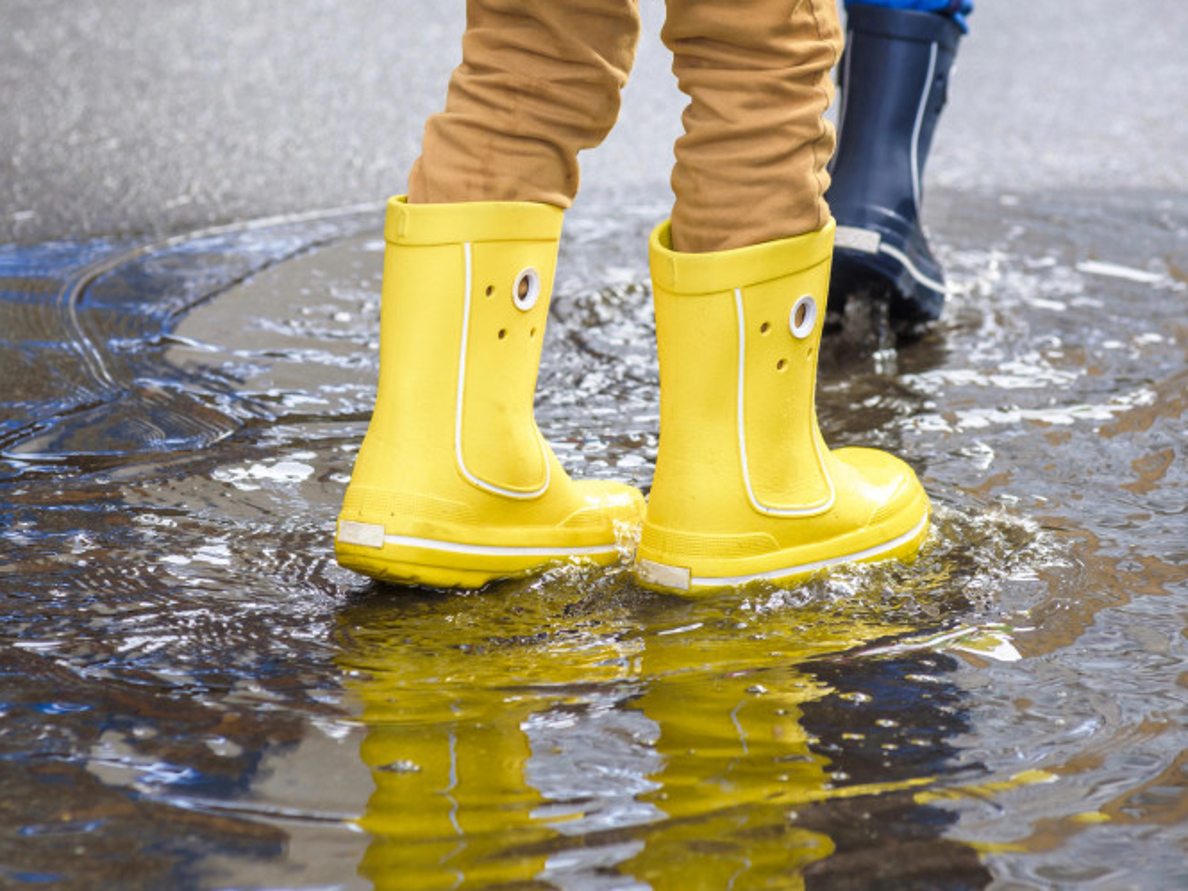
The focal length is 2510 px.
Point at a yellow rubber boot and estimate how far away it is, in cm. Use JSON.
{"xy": [468, 411], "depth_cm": 135.3}
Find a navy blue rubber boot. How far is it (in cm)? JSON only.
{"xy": [888, 161], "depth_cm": 178.4}
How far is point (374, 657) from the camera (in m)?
1.268
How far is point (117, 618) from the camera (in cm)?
129.3
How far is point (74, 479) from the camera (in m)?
1.474
